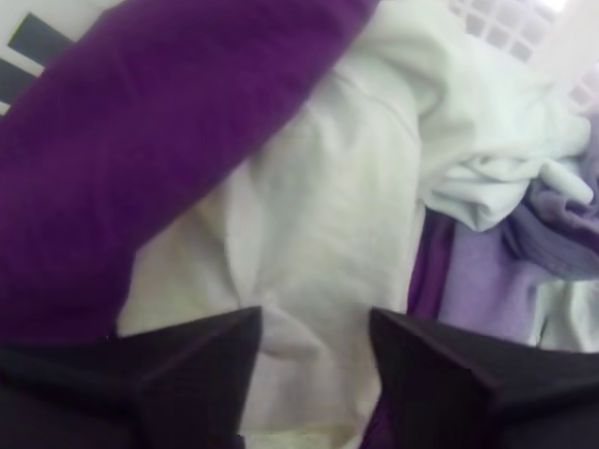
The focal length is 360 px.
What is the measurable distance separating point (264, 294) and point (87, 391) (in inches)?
2.99

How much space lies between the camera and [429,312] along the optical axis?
0.416 ft

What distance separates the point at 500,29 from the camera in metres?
0.196

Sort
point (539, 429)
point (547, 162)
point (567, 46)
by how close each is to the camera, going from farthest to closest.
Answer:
point (567, 46), point (547, 162), point (539, 429)

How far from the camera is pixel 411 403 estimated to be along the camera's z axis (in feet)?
0.245

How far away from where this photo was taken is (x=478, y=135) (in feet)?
0.433

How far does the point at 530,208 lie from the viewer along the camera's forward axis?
0.149 metres

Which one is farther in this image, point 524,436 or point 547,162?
point 547,162

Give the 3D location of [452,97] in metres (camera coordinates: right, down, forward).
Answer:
(0.058, -0.049, 0.121)

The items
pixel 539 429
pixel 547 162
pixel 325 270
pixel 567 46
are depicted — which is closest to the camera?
pixel 539 429

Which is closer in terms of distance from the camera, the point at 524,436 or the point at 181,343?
the point at 524,436

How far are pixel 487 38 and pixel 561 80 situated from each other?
6.4 centimetres

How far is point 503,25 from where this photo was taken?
19.2 cm

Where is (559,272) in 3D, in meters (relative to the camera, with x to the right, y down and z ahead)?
(0.120, 0.022, 0.132)

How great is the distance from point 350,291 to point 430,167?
0.210 feet

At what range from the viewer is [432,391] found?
6.4cm

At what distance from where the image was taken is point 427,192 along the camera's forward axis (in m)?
0.152

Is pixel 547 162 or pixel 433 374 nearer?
pixel 433 374

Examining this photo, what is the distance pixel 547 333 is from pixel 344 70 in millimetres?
191

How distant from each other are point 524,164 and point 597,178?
0.046 m

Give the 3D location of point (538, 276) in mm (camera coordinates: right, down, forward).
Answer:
(109, 24, 135)

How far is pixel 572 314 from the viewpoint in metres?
0.160
